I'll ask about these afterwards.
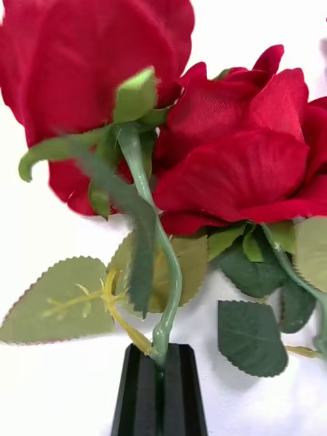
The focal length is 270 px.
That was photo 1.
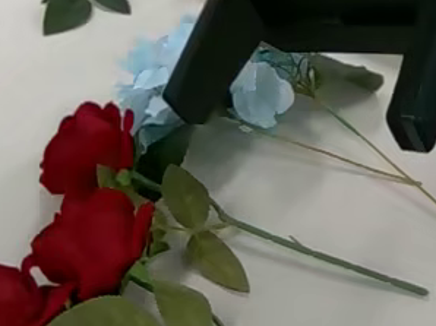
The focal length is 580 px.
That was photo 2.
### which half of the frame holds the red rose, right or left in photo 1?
right

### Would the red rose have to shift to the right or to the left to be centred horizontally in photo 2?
right

